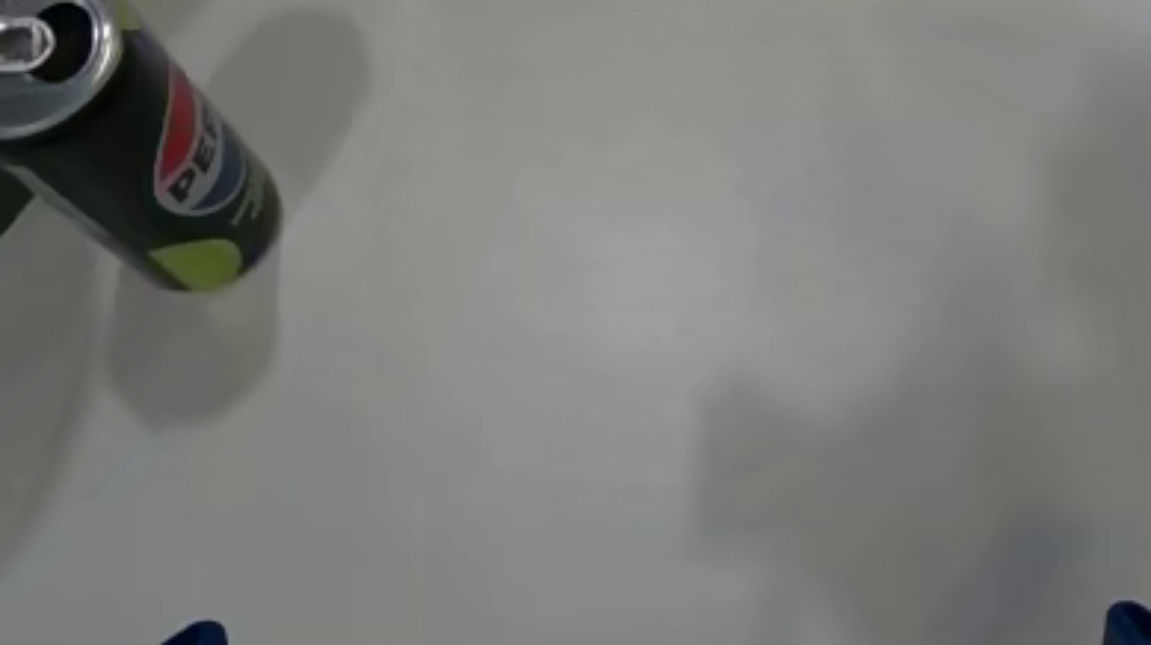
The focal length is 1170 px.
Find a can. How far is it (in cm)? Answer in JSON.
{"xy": [99, 119], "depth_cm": 28.4}
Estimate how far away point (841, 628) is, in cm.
32.2
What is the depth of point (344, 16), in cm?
40.1
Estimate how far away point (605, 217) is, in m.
0.37
